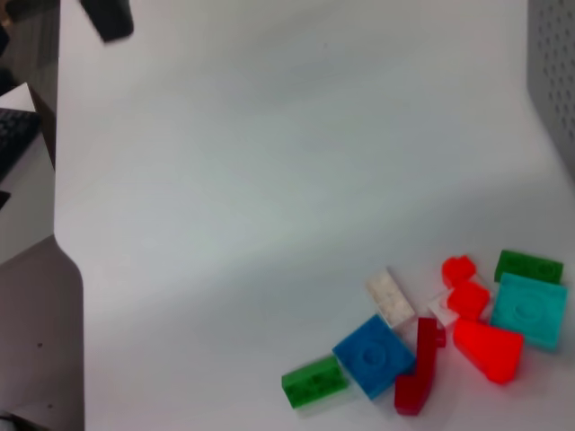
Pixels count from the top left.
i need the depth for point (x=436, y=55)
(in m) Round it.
0.41
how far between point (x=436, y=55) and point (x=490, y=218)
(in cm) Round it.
15
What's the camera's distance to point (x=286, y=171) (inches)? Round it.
15
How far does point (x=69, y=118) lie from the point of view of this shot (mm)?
508
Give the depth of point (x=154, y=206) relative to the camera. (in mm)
412
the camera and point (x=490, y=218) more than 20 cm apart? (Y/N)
Y
